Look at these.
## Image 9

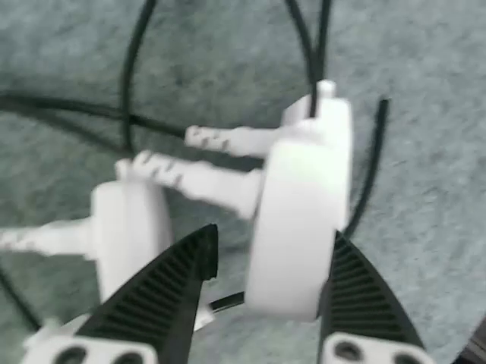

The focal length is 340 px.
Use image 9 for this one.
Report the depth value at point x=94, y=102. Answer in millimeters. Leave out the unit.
140

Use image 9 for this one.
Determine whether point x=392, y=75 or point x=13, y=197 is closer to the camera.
point x=13, y=197

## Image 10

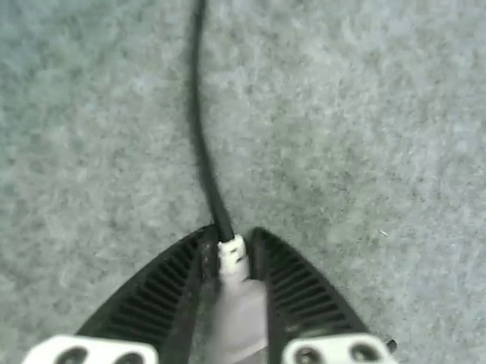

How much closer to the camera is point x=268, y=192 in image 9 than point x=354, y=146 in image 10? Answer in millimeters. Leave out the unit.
28

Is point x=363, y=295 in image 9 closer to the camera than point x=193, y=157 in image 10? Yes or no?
yes

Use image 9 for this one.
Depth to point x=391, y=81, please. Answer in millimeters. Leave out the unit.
159

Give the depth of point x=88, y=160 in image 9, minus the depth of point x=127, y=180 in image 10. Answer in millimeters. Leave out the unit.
32

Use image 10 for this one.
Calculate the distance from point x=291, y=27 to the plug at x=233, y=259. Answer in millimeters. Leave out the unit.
82

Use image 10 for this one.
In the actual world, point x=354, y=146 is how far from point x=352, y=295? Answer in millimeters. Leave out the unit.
67

